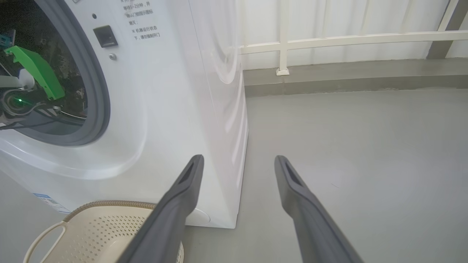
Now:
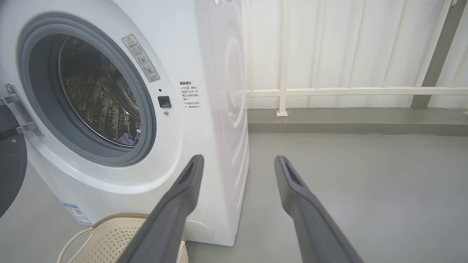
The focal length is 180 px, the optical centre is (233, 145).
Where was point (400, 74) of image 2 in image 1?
[420, 17]
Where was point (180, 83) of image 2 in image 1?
out of view
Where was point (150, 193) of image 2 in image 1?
[124, 175]
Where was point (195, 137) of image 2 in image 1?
[164, 93]
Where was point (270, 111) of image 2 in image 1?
[268, 71]
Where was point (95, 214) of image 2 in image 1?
[71, 203]
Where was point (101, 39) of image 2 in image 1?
out of view
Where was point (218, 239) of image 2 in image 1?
[217, 222]
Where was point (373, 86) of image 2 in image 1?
[388, 33]
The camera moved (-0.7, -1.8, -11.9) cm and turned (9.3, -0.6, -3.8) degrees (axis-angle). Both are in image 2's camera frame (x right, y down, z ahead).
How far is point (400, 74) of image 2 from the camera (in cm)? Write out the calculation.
Match in image 1: (420, 17)
Lens distortion: too large to triangulate
Depth by eye ≈ 104.5 cm
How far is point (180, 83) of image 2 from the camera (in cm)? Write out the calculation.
Match in image 1: out of view, so can't triangulate
Depth by eye ≈ 30.5 cm
